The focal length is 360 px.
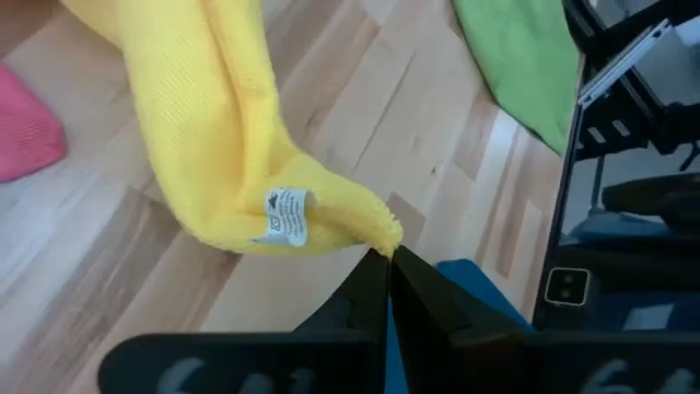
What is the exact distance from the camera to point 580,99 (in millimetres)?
548

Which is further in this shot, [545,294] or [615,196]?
[615,196]

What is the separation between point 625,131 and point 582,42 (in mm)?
225

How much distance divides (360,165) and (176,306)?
18.0 cm

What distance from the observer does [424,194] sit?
13.85 inches

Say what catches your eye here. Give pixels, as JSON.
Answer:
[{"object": "yellow towel", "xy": [374, 232]}, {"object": "white label", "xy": [287, 215]}]

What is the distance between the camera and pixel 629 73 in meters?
0.620

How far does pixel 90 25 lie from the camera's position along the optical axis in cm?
22.1

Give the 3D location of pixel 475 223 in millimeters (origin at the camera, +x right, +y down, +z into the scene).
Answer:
(132, 25, 383)

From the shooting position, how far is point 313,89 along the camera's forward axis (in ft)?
1.000

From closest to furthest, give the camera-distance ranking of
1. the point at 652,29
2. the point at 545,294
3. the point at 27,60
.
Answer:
the point at 27,60
the point at 545,294
the point at 652,29

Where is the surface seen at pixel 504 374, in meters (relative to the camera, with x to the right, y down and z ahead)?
(0.017, 0.020, 0.040)

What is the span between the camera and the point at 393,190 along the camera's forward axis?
0.331 meters

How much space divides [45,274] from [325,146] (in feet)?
0.661

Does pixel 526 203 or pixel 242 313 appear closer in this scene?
pixel 242 313

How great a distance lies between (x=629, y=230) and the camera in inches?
42.18

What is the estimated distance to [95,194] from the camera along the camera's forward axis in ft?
0.694

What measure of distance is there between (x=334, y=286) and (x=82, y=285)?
0.163 metres
